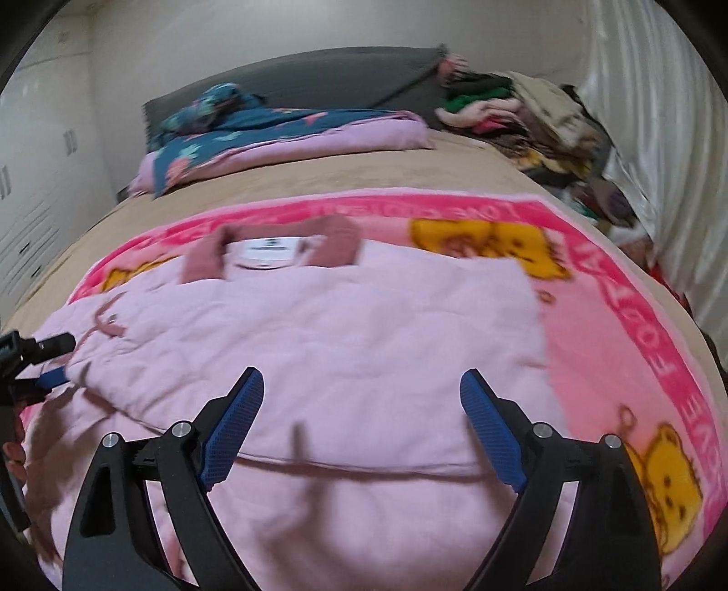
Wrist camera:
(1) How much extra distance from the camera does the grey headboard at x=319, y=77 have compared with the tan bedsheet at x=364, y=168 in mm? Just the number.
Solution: 577
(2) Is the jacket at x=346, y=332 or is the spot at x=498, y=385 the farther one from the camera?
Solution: jacket at x=346, y=332
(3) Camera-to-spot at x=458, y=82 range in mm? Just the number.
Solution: 1163
